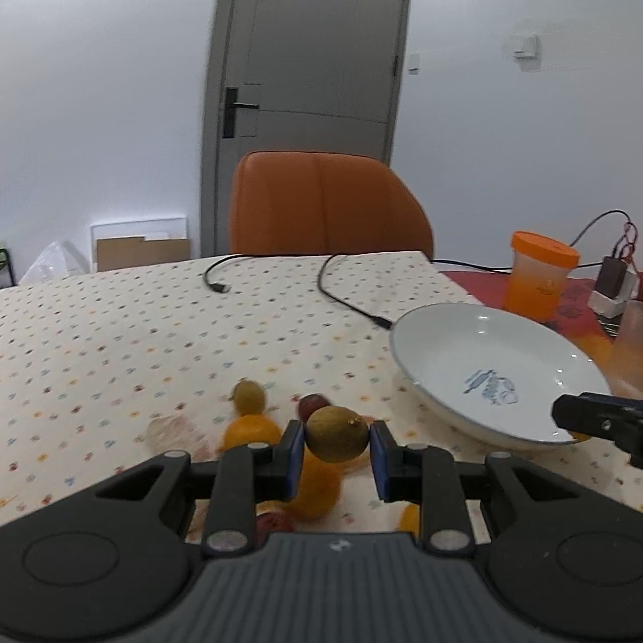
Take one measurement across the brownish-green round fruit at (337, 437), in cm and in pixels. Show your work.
Physical span: about 2.1 cm
Endpoints: (334, 405), (340, 462)
Apparent span = sqrt((340 - 334)^2 + (462 - 405)^2) = 57 px
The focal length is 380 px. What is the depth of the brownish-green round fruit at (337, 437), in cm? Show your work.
Distance = focal length * physical span / apparent span = 380 * 2.1 / 57 = 14.0 cm
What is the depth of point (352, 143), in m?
1.577
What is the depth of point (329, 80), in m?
1.387
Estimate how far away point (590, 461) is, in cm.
24.2
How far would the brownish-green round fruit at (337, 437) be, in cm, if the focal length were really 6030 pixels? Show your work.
Distance = focal length * physical span / apparent span = 6030 * 2.1 / 57 = 222.2 cm
